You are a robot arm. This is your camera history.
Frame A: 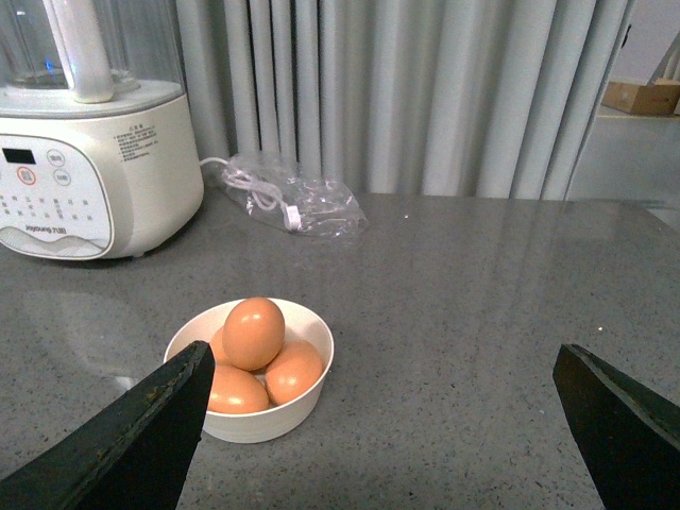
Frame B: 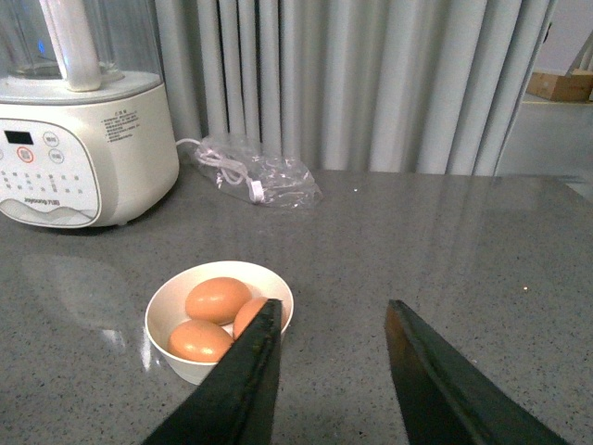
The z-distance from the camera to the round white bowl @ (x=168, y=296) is 318 mm.
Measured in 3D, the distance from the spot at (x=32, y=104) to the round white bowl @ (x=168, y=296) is 259 mm.
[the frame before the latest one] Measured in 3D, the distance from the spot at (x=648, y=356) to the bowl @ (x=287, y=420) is 318 mm.
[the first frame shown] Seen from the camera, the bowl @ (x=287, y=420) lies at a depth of 275 mm.
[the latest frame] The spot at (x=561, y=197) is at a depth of 598 mm.
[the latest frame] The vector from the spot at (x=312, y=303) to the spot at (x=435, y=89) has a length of 459 mm.
